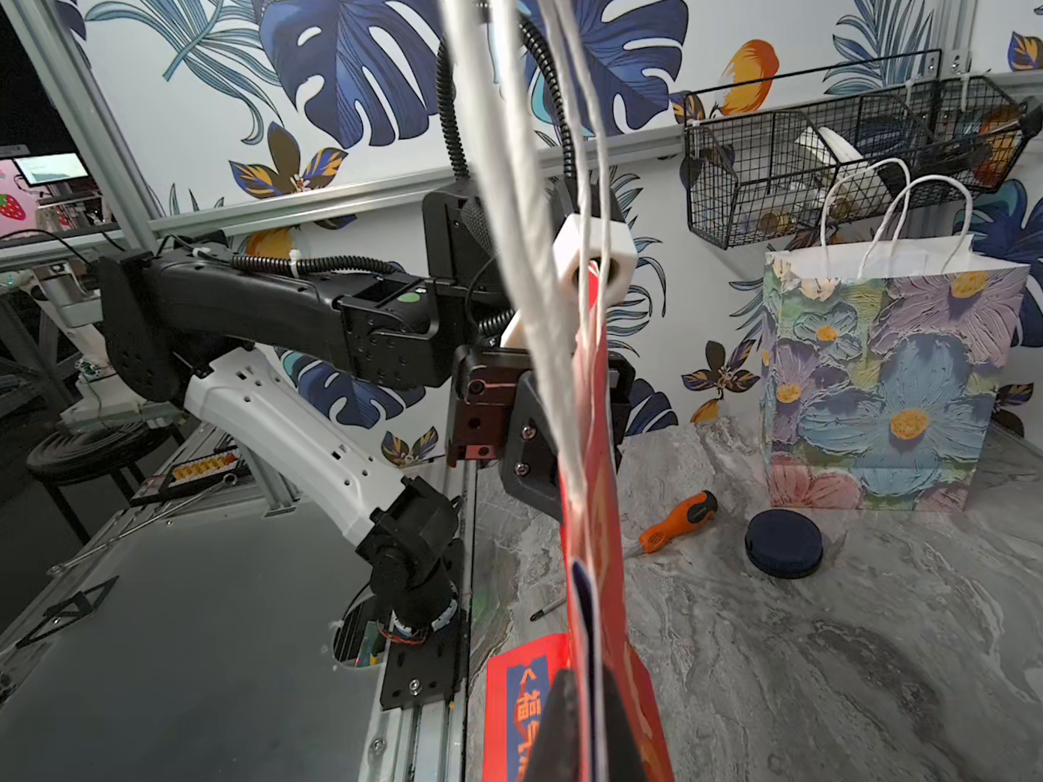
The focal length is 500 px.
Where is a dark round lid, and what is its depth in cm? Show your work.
Location: (781, 538)
Edge pixels: (745, 543), (822, 543)
Apparent size = 822 - 745 = 77 px
Physical size ≈ 8.2 cm
Depth = focal length × physical size / apparent size = 500 × 8.2 / 77 = 53.2 cm
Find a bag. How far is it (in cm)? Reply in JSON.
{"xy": [891, 326], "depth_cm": 50.0}
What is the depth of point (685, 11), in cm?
59.9
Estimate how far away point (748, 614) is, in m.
0.510
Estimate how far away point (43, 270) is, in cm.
68.6
